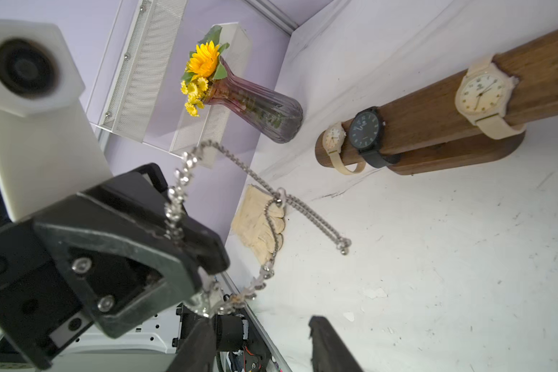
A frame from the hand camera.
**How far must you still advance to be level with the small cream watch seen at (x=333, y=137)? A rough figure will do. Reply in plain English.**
For the fingertips to be even with the small cream watch seen at (x=333, y=137), the arm must advance 24 cm.

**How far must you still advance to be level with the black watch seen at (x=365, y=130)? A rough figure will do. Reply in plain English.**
For the fingertips to be even with the black watch seen at (x=365, y=130), the arm must advance 21 cm.

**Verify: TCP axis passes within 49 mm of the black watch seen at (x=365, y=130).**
No.

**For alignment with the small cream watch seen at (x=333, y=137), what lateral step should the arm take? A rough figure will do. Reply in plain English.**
To line the gripper up with the small cream watch seen at (x=333, y=137), it needs to move 9 cm right.

